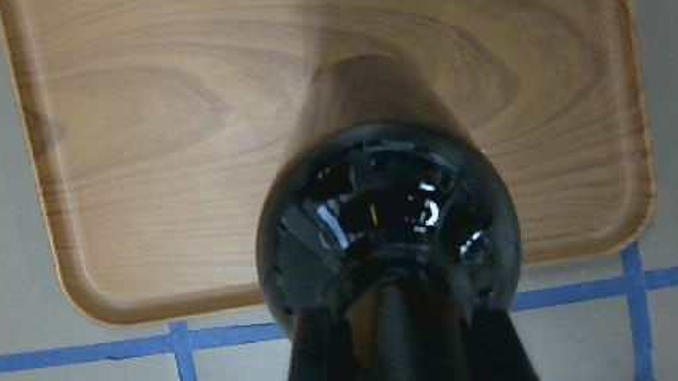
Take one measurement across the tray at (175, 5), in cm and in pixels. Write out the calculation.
Actual span ≈ 31.3 cm
Edges: (25, 127), (632, 20)
Apparent span = √((632 − 25)² + (127 − 20)²) = 616 px
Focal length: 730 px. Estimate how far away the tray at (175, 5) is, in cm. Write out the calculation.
Distance from the camera = focal length × actual span ÷ apparent span = 730 × 31.3 ÷ 616 = 37.1 cm
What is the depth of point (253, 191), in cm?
38.3
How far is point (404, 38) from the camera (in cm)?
36.9
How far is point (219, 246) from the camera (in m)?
0.388
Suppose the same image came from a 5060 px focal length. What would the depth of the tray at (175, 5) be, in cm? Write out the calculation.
Distance from the camera = focal length × actual span ÷ apparent span = 5060 × 31.3 ÷ 616 = 257.1 cm
